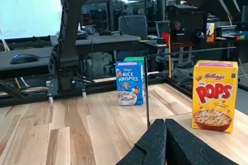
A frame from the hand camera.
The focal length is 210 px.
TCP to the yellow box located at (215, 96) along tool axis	26.0 cm
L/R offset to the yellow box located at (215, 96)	Right: 11.5 cm
